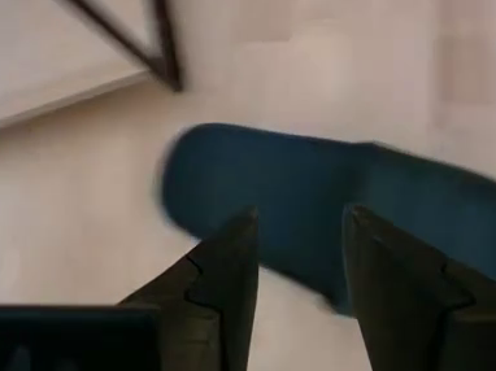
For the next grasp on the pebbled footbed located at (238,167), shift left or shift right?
left

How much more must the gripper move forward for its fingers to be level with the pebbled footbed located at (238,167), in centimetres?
14.8

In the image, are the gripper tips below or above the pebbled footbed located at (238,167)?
below

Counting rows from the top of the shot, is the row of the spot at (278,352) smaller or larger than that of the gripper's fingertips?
larger

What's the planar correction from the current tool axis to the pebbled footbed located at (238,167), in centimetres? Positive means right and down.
[-1.9, 4.4]

